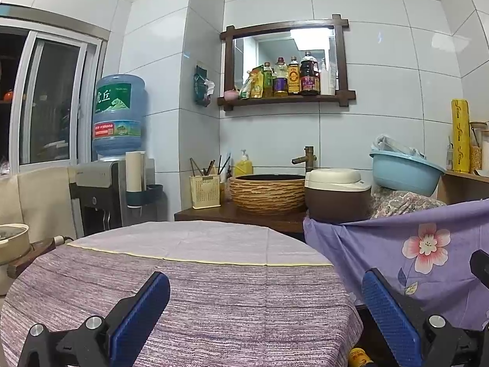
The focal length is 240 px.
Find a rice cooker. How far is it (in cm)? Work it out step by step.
Pixel: (337, 194)
Opposite edges: (338, 168), (338, 223)
Size in the image = 223 − 168 = 55 px
Real size ≈ 19.0 cm
Distance = focal length × real size ÷ size in the image = 240 × 19.0 ÷ 55 = 82.9 cm
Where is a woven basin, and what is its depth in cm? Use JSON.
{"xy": [270, 194], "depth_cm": 90.8}
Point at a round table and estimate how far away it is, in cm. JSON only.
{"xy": [203, 293], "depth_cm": 40.1}
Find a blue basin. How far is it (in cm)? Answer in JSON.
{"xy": [406, 174], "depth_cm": 78.6}
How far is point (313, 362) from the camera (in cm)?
24.5
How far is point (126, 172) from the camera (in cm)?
86.3
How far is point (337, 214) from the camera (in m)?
0.80
